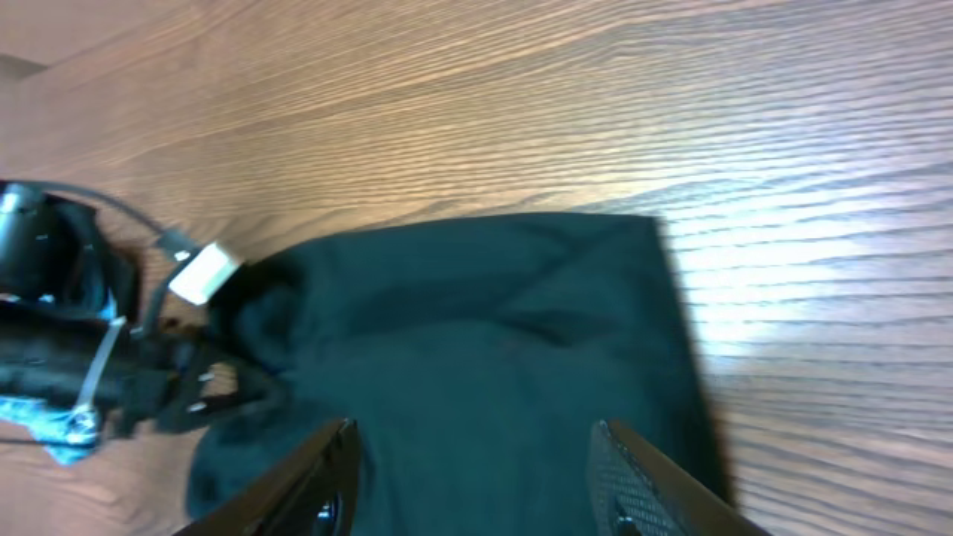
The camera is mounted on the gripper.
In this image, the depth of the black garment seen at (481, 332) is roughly 31cm.
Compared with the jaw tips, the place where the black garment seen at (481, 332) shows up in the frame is higher.
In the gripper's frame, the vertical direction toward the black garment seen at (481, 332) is down.
